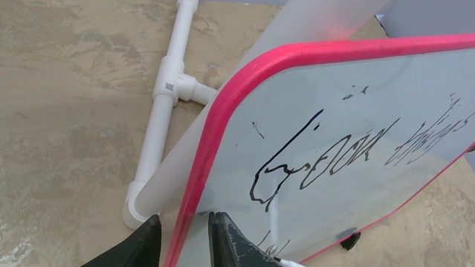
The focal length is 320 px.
**Question:** How far do I shift left or right to line up with the whiteboard @ (343, 120) in millimetres? Number only. Use signs: + is right.
**Answer:** 70

**Question:** Along the approach direction, how far must the gripper still advance to reach the whiteboard @ (343, 120) in millimetres? Number only.
**Answer:** 32

